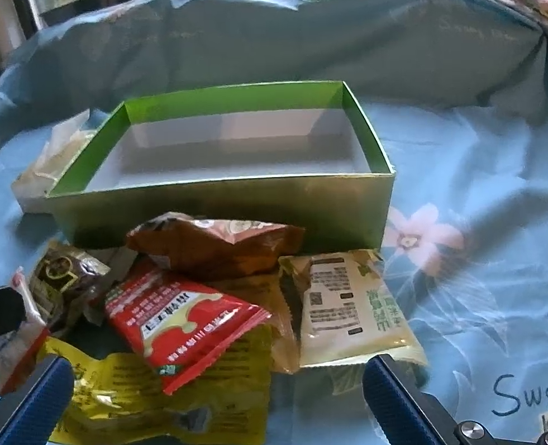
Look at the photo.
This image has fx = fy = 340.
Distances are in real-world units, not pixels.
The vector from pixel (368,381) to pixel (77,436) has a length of 16.8 cm.
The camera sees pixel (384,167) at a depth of 24.1 cm.
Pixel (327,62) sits 52.0 cm from the camera.
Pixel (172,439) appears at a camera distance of 15.6 cm.
